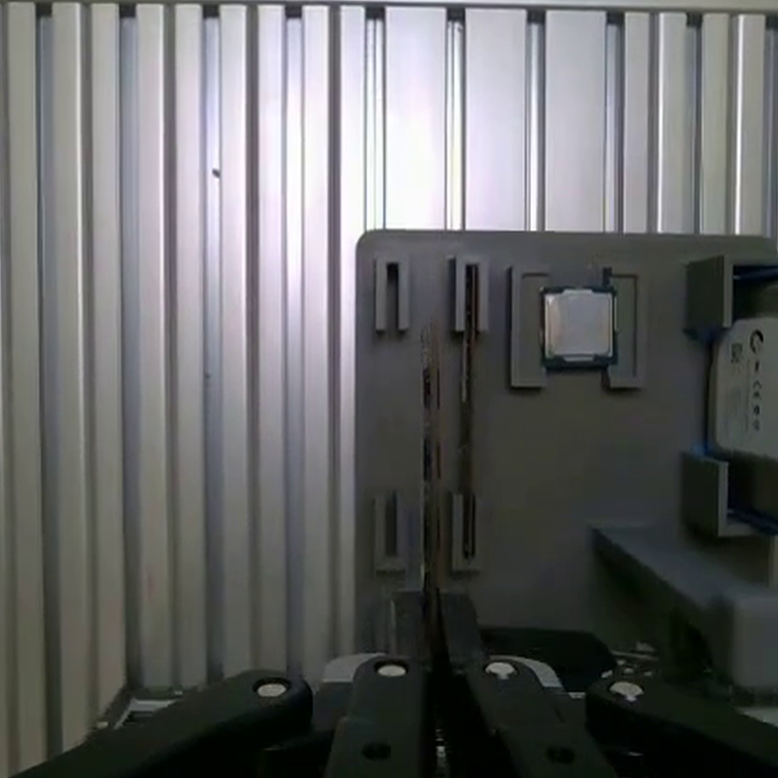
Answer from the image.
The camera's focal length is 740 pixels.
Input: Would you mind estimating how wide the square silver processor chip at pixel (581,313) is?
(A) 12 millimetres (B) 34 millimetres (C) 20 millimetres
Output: (B)
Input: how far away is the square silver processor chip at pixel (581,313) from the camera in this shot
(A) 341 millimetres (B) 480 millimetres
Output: (A)
